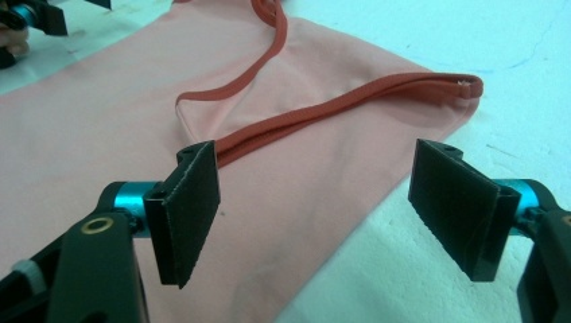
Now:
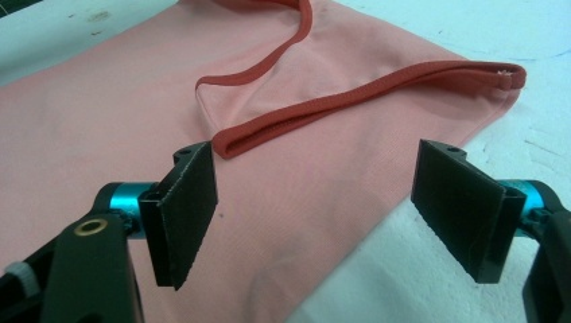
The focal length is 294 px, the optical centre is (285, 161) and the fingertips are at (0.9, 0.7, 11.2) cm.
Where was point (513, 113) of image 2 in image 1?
[475, 120]
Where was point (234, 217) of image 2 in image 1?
[218, 228]
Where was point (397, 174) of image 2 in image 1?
[372, 180]
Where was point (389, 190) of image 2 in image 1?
[365, 196]
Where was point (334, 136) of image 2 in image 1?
[312, 146]
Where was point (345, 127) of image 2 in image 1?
[322, 137]
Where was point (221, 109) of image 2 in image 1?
[202, 124]
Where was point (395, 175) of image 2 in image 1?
[369, 181]
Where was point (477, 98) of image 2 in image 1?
[443, 107]
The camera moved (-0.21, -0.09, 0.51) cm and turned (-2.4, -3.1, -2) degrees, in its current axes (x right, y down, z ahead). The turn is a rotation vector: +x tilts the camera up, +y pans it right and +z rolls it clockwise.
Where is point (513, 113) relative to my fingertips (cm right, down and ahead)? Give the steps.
Match in image 1: (475, 120)
Lens distortion: small
With the camera's turn undone = (475, 120) rotated by (2.4, 3.1, 2) degrees = (501, 113)
Disparity in x = 501 - 513 = -12 px
Pixels from centre = 501 - 285 = 216 px
Depth = (focal length * move right - pixels from centre * move ahead) / disparity = (294 * (-0.21) - 216 * 0.51) / (-12) = (-61.74 - 110.16) / (-12) = -171.9 / (-12) = 14.3 cm
Right of the camera ≈ 11.3 cm
Down from the camera ≈ -2.3 cm
From the fingertips = (right, down, depth) - fingertips = (11.3, -2.3, 14.3) - (0.9, 0.7, 11.2) = (10.4, -3.0, 3.1) cm
Between the fingers? no
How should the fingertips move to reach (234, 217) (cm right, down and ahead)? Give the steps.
Match in image 1: (218, 228)
Lens distortion: small
With the camera's turn undone = (218, 228) rotated by (2.4, 3.1, 2) degrees = (233, 212)
Disparity in y = 212 - 217 = -5 px, too small to triangulate
Depth ≈ 12.9 cm
Right of the camera = (x - centre x) * depth / focal length = (234 - 285) * 12.9 / 294 = -2.2 cm
Down from the camera = (y - centre y) * depth / focal length = (217 - 161) * 12.9 / 294 = 2.5 cm
From the fingertips = (right, down, depth) - fingertips = (-2.2, 2.5, 12.9) - (0.9, 0.7, 11.2) = (-3.1, 1.8, 1.7) cm
Between the fingers? no
